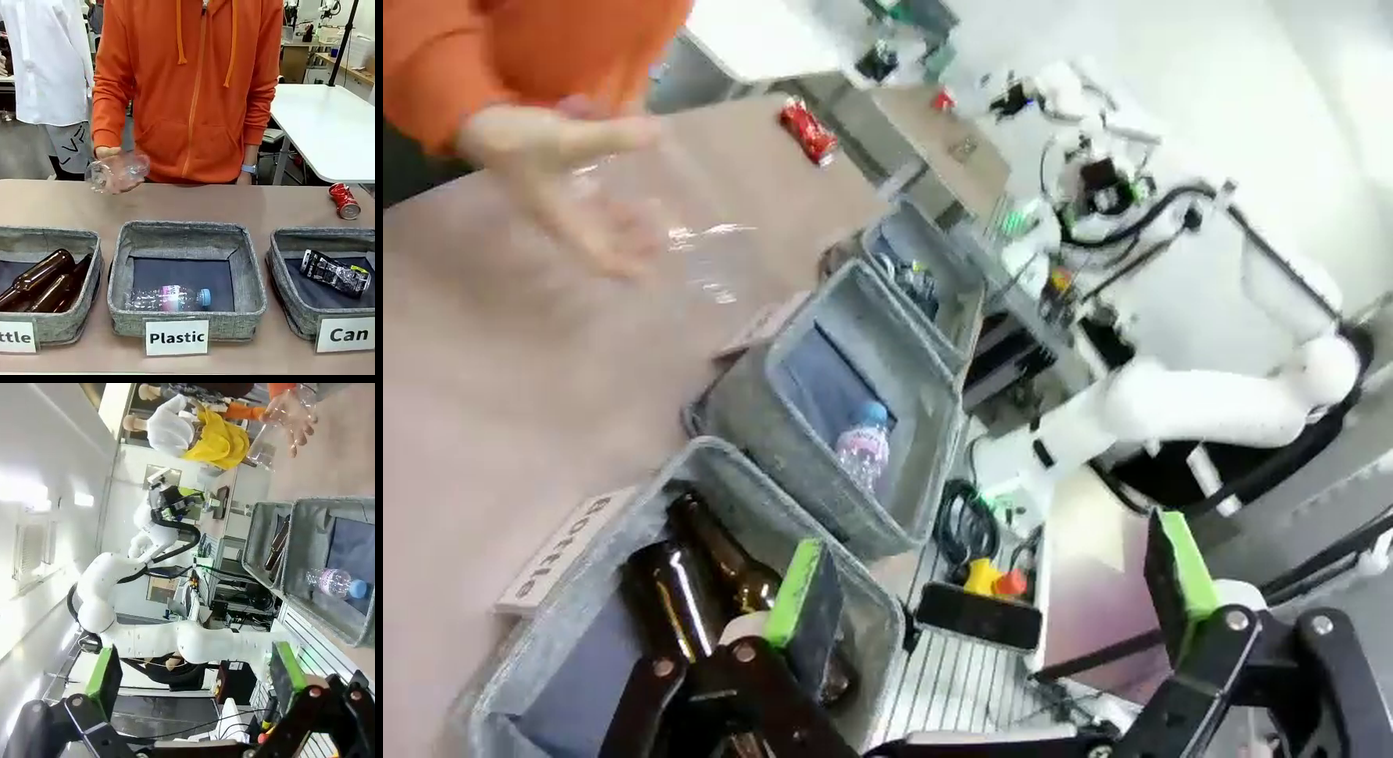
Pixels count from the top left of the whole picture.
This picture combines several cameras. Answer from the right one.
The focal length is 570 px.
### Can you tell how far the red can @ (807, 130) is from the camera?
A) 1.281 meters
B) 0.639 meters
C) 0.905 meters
C

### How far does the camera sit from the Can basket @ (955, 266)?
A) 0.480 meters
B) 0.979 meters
B

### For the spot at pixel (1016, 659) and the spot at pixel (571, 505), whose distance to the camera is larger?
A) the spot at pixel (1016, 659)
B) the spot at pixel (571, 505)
A

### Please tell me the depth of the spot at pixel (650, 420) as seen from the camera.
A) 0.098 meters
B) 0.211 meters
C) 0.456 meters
C

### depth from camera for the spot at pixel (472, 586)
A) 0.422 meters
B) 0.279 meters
B

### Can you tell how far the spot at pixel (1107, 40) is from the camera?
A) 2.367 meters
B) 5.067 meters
A

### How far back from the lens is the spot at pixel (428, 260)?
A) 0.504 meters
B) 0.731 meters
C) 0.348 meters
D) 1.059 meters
C

